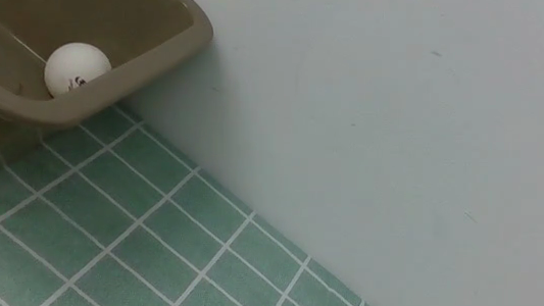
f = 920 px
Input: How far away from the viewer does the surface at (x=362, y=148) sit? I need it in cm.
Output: I'd estimate 58.1 centimetres.
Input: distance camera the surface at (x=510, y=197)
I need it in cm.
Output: It's roughly 55.9 centimetres from the lens.
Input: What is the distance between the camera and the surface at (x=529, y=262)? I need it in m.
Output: Maybe 0.569 metres.
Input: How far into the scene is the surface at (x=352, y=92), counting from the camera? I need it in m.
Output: That's 0.570 metres.
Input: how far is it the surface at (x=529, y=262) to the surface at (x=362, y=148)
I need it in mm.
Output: ~126 millimetres
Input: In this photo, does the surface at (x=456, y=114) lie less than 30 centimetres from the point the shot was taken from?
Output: No
